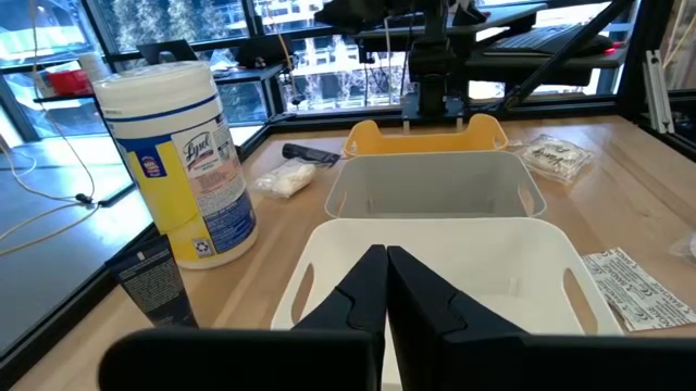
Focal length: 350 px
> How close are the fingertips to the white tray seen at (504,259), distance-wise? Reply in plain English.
Measured at the fingertips, my distance to the white tray seen at (504,259) is 8.5in.
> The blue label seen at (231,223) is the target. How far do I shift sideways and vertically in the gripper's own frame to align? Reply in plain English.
In the gripper frame, pointing the fingers straight at the blue label seen at (231,223) calls for a shift of 5.7in left and 4.1in down.
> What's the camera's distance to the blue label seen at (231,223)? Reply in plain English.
Relative to the camera, the blue label seen at (231,223) sits at a depth of 15.5in.
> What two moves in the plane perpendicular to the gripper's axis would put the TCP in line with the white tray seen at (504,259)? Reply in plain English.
The alignment correction needed for the white tray seen at (504,259) in the gripper's frame is 4.5in right and 3.5in down.
